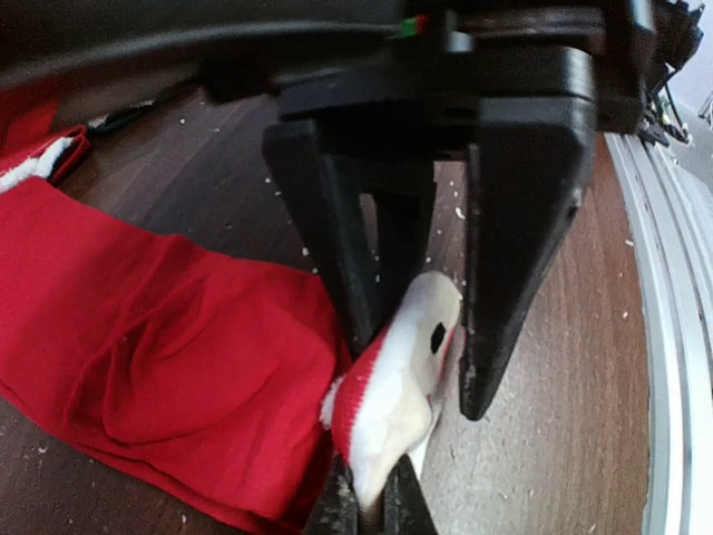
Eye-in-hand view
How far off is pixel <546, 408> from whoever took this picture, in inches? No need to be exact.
5 in
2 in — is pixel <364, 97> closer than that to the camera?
no
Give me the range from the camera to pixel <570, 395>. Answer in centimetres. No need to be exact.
13 cm
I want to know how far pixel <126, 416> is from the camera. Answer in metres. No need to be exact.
0.09 m
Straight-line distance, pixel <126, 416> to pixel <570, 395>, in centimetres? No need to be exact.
15 cm
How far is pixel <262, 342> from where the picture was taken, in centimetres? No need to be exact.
11 cm
